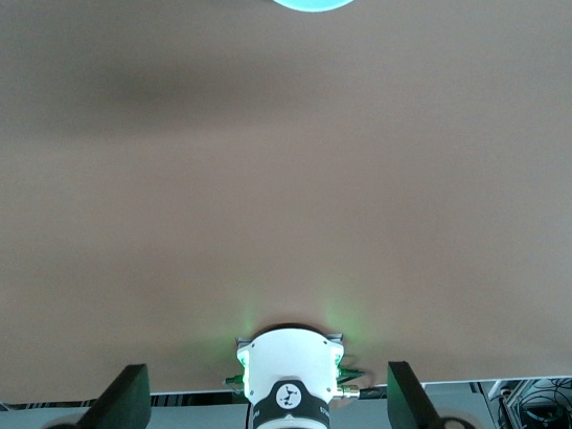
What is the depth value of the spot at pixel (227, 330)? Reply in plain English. About 68.1 cm from the camera.
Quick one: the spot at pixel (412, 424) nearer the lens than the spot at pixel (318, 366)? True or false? True.
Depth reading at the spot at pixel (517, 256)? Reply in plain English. That's 56.1 cm.
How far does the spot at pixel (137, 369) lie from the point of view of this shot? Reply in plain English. Roughly 14.1 cm from the viewpoint.
